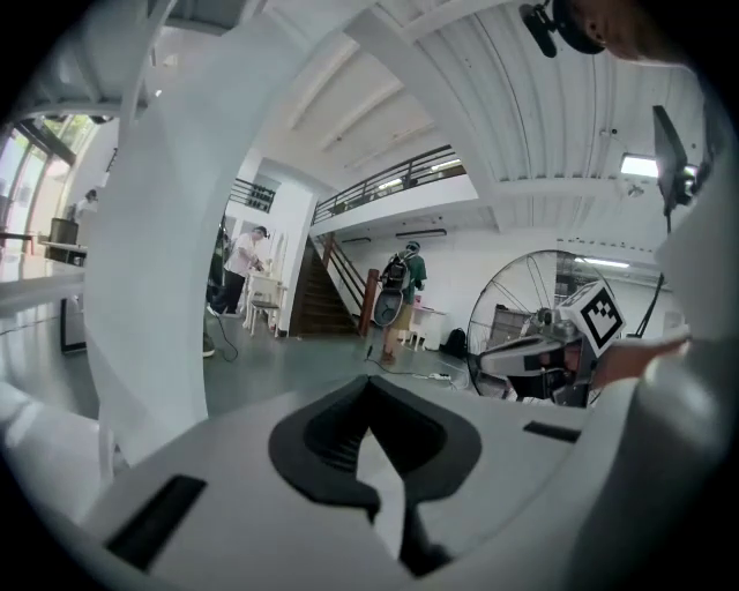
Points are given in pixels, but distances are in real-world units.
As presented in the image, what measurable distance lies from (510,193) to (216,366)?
3.613 meters

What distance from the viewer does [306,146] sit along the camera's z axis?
489.4 centimetres

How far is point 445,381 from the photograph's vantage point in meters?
1.710

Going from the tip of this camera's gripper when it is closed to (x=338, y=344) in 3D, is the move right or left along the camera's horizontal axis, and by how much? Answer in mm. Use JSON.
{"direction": "left", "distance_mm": 415}

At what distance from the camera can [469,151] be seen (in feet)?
4.168

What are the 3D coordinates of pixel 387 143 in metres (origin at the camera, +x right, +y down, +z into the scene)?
(0.669, -4.749, 4.564)

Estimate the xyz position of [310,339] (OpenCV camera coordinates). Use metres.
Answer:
(-0.821, 0.712, 2.401)

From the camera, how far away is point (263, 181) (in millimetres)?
4723

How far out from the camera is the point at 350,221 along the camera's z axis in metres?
4.151

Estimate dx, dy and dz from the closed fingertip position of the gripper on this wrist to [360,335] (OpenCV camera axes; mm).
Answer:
(-119, 799, 3155)

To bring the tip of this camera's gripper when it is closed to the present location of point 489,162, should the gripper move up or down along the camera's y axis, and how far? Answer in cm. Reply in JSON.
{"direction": "up", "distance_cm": 155.4}

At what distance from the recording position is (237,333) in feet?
6.206

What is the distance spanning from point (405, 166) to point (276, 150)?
433.8 cm

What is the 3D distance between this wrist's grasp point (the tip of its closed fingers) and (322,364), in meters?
1.810

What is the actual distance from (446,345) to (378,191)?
3.870m

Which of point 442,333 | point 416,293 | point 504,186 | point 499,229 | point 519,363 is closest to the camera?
point 519,363

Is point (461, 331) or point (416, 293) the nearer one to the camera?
point (461, 331)

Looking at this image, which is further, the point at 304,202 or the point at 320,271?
the point at 320,271

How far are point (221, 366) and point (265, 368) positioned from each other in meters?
0.371

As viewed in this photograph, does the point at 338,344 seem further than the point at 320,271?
No

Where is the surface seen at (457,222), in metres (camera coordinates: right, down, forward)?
(1.853, -1.403, 3.152)

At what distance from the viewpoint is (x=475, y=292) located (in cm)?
293.2

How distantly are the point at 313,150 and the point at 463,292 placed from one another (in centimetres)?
667.7

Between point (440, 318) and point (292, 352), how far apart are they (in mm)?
2560

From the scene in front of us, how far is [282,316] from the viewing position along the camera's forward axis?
2244mm

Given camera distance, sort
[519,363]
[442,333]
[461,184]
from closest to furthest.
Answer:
[519,363], [461,184], [442,333]

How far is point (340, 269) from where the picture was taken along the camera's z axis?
14.076 feet
